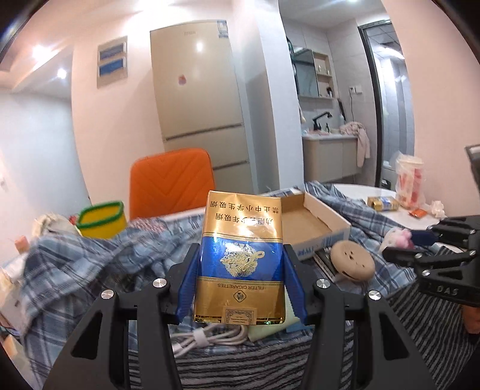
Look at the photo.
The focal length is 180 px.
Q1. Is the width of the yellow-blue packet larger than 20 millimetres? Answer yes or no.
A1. Yes

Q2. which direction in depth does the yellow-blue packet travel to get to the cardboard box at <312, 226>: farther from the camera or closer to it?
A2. farther

